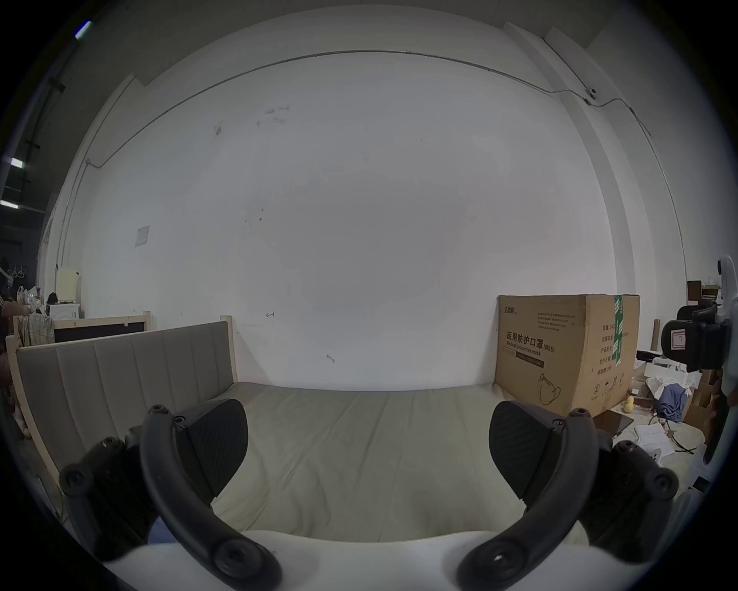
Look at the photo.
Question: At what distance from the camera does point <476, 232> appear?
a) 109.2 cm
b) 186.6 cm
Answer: a

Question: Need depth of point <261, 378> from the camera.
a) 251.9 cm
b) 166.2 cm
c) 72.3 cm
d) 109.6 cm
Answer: d

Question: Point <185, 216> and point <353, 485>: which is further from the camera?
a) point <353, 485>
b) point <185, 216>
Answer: b

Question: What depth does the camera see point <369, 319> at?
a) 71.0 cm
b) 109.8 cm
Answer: b

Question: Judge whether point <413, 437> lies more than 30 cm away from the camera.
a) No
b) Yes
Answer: b

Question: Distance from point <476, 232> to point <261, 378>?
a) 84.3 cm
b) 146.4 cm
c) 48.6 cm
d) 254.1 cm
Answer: b

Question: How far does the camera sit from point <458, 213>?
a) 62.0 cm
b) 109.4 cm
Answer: b

